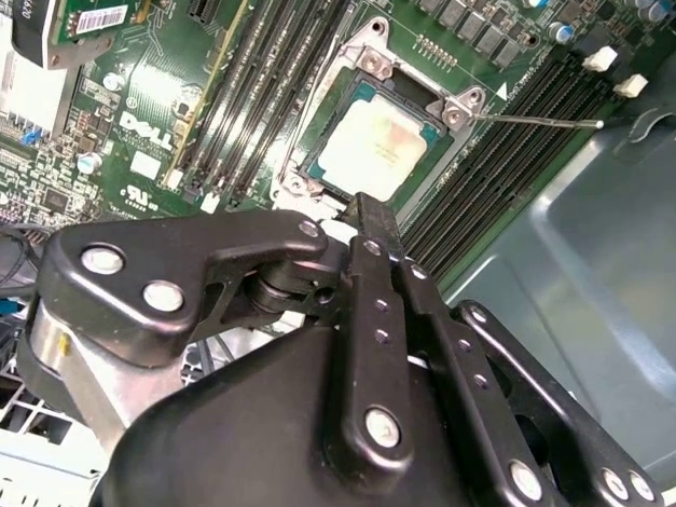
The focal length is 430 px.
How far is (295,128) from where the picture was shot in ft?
0.681

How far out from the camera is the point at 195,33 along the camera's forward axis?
0.609ft

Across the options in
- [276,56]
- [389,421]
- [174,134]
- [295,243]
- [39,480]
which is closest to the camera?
[389,421]

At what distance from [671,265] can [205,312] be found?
164 millimetres

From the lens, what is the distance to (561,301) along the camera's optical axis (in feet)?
0.618

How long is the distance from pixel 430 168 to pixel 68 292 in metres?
0.187

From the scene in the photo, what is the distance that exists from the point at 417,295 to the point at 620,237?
0.393 feet

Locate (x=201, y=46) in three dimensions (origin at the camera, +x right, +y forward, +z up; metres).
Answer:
(-0.061, 0.189, 0.092)

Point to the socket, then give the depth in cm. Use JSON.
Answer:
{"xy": [316, 173], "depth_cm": 21.6}

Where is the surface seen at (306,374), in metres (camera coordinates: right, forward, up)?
(-0.005, 0.074, -0.021)

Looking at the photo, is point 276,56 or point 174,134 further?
point 174,134

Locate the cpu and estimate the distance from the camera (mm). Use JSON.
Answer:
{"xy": [374, 146], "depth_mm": 206}

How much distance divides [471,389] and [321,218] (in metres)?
0.157

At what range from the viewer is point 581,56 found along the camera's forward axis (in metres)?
0.177

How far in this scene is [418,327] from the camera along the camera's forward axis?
0.342 ft

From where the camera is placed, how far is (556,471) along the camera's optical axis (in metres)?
0.091

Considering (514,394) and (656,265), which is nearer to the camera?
(514,394)

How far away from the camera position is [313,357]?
79 mm

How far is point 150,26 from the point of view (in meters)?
0.184
